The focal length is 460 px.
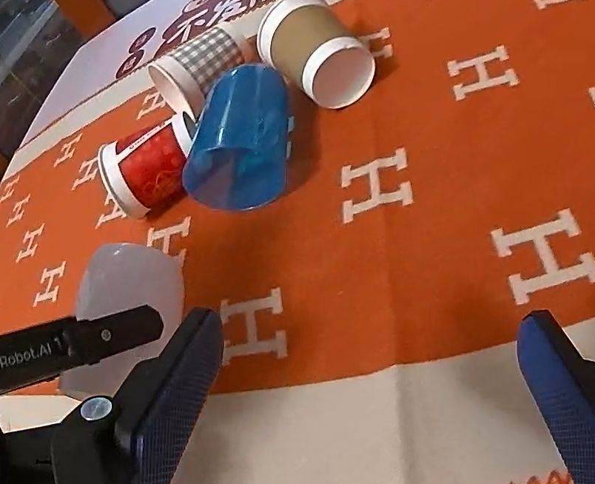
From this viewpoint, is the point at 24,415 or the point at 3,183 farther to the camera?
the point at 3,183

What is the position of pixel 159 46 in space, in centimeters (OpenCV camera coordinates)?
(-22.8, -30.1, 65.1)

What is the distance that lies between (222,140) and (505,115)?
0.195m

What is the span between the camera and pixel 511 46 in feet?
0.999

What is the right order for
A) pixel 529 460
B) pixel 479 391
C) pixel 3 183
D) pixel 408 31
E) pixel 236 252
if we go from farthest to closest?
pixel 3 183 → pixel 408 31 → pixel 236 252 → pixel 479 391 → pixel 529 460

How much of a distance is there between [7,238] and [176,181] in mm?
395

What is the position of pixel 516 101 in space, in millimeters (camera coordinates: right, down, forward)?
(151, -97, 278)

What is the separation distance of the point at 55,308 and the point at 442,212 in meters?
0.390

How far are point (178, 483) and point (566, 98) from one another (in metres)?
0.365

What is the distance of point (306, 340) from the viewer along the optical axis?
0.271 meters

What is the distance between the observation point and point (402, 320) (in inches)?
9.70

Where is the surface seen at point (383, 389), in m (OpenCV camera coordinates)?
(0.044, 0.080, 0.232)

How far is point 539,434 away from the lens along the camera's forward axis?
18.0 cm

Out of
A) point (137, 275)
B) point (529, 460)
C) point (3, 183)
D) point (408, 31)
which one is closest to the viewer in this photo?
point (529, 460)

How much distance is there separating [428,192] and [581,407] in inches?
8.42

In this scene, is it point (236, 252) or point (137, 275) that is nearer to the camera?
point (137, 275)

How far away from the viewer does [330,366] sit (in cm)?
25.4

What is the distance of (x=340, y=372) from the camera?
0.817 ft

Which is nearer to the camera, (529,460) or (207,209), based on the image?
(529,460)

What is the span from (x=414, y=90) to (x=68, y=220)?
41.6cm

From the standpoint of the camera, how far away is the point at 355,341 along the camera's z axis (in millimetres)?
255

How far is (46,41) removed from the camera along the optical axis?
1680 millimetres

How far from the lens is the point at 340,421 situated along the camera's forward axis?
235mm
